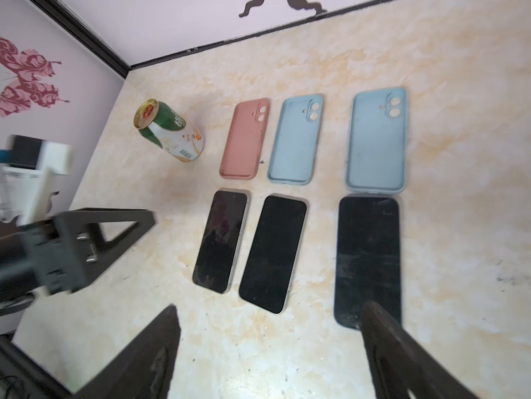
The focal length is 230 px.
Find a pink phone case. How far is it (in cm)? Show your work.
Position in the image: (239, 163)
Endpoints: (236, 179), (252, 100)
Size in the image = √((252 - 236)² + (179 - 100)²) = 81 px
Actual size ≈ 15.4 cm
Distance from the camera = focal length × actual size / size in the image = 230 × 15.4 / 81 = 43.7 cm
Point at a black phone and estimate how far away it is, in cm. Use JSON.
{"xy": [367, 261], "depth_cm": 27.1}
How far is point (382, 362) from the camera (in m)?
0.082
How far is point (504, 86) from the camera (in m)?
0.282
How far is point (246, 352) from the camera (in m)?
0.300
